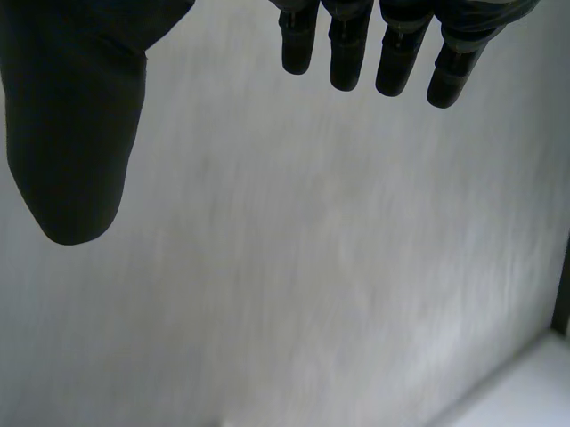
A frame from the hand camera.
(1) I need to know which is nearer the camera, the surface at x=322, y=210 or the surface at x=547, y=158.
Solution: surface at x=322, y=210
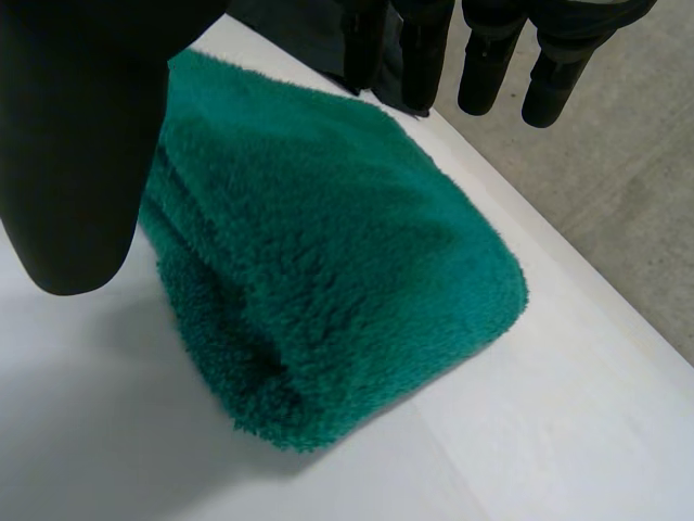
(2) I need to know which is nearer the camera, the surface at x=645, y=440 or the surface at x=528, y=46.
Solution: surface at x=645, y=440
